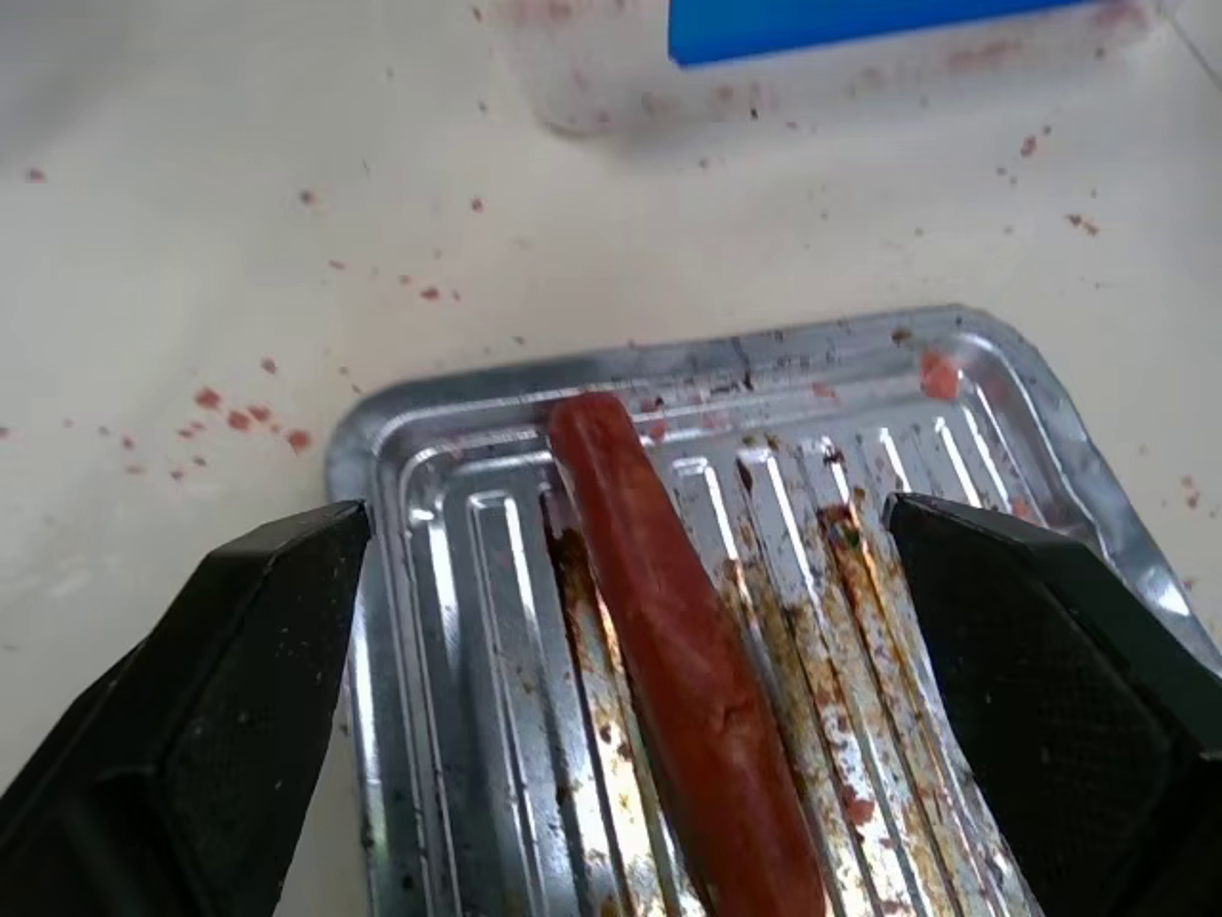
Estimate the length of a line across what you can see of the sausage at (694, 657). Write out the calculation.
True size ≈ 1.7 cm
Endpoints: (630, 678), (741, 642)
Size in the image = √((741 - 630)² + (678 - 642)²) = 117 px
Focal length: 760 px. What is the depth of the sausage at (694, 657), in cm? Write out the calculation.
Distance = focal length · true size / size in the image = 760 · 1.7 / 117 = 11.0 cm
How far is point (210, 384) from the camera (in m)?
0.138
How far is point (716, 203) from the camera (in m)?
0.172
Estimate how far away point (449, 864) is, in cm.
10.5
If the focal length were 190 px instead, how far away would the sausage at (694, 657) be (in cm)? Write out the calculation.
Distance = focal length · true size / size in the image = 190 · 1.7 / 117 = 2.8 cm
